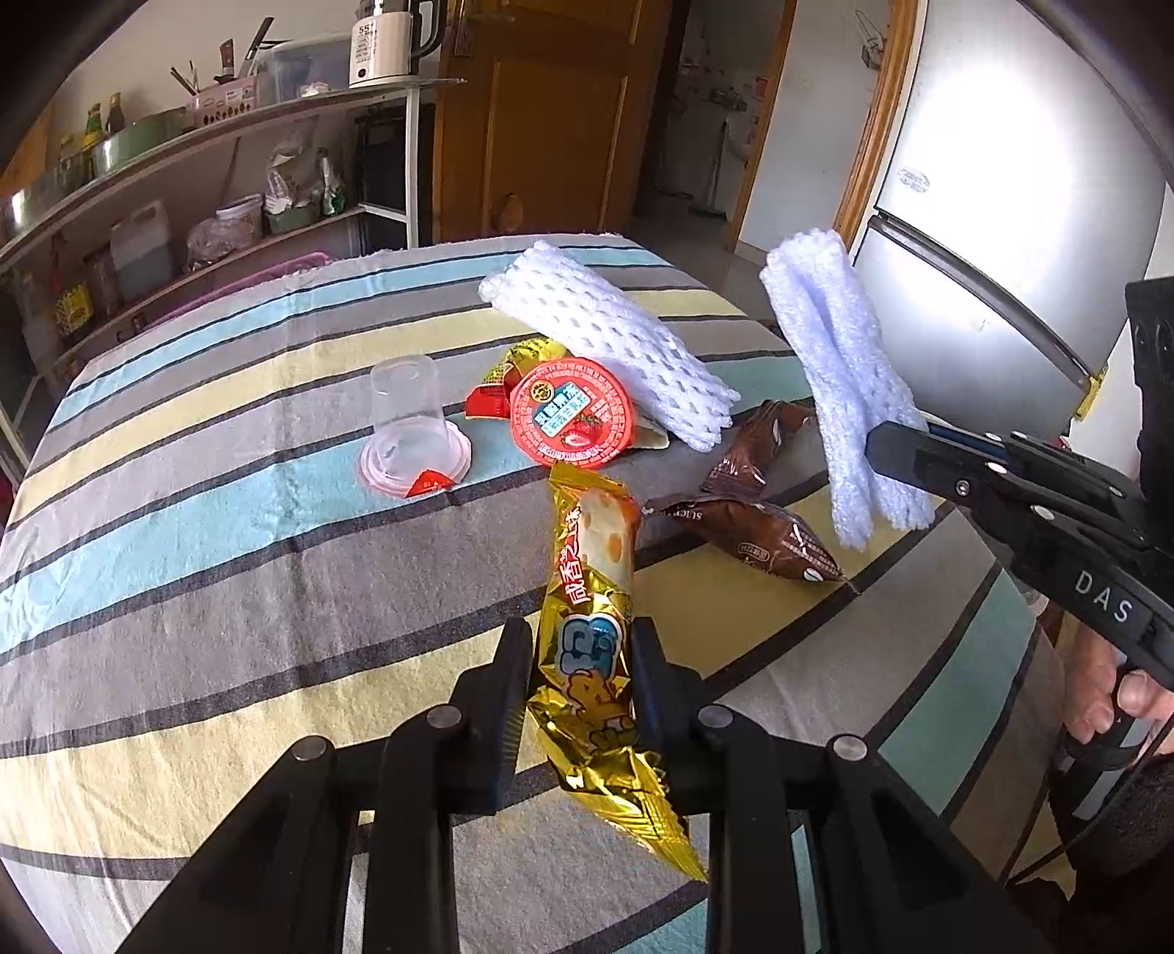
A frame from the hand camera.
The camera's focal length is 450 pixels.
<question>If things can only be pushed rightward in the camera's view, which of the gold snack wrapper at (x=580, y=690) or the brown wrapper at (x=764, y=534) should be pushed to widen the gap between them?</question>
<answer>The brown wrapper.</answer>
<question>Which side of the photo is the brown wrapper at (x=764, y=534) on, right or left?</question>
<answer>Right.</answer>
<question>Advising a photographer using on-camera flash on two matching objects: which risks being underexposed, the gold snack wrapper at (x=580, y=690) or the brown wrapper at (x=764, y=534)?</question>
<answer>The brown wrapper.</answer>
